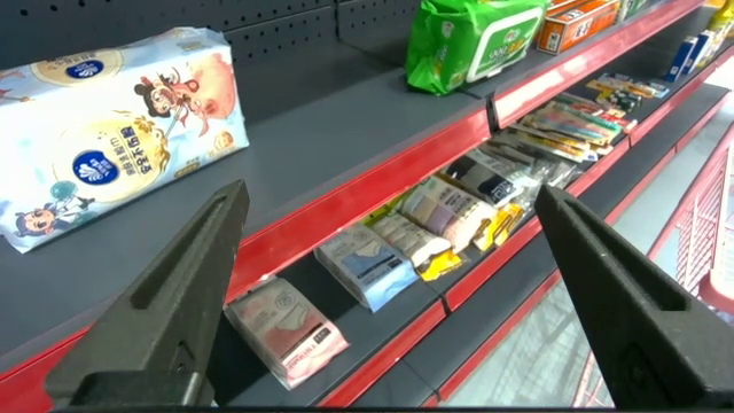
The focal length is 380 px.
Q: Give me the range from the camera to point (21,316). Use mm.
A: ~268 millimeters
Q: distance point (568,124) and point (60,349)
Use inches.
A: ~50 inches
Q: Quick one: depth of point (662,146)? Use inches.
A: ~68 inches
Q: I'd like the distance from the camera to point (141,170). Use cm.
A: ~33 centimeters
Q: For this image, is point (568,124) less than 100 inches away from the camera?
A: Yes
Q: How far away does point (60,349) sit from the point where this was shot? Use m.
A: ~0.25 meters
